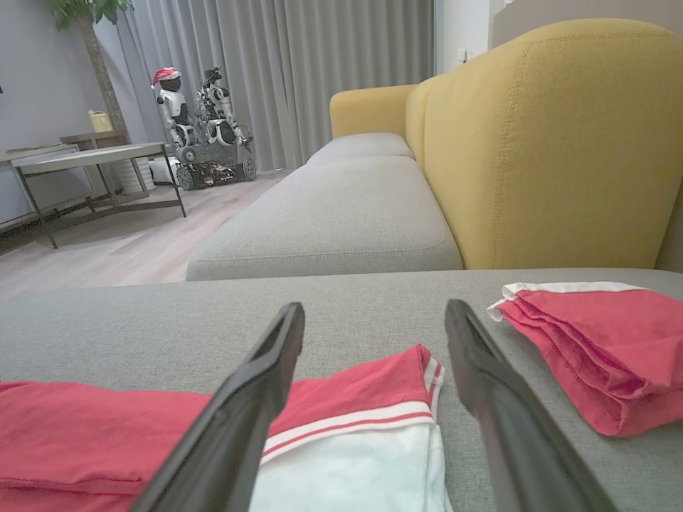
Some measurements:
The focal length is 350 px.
**Check which of the white panel located at column 355, row 470 and the surface at column 112, row 145 is farther from the camera.**
surface at column 112, row 145

**Please determine how far apart the surface at column 213, row 37 and the white panel located at column 355, row 470 are. Use m. Digits only.**
4.21

**camera to the surface at column 48, row 82 distance pls
Use m. Digits only.**
2.71

**please estimate depth for the surface at column 339, row 62
Use m. Digits only.**
3.52

**Using depth, how far is the surface at column 112, row 145 from the surface at column 48, row 82 (m)? Digits only.**
0.56

**how much farther is the surface at column 106, row 126 compared to the surface at column 662, row 159
Use m. Digits only.**
2.46

**Compare the surface at column 437, row 89 with the surface at column 213, row 37: which one is closer to the camera?**
surface at column 437, row 89

